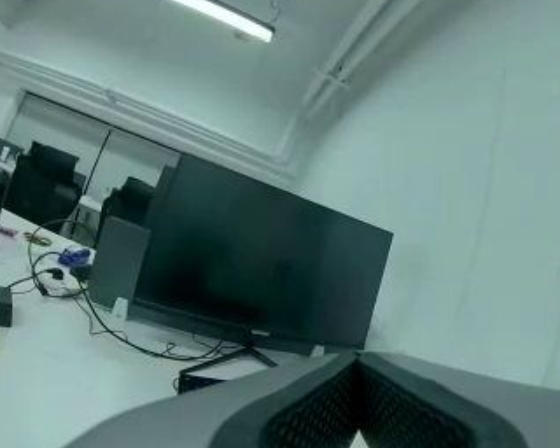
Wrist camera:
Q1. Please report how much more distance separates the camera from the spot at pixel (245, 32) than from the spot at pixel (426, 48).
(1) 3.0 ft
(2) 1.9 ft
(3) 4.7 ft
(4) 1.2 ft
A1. 1

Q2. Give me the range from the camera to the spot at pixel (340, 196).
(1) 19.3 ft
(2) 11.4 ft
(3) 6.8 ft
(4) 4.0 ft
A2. 3

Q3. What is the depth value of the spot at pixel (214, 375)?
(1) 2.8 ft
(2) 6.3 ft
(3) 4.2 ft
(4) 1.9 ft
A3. 4

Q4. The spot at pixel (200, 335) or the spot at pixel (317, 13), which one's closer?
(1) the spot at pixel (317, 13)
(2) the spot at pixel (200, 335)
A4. 2

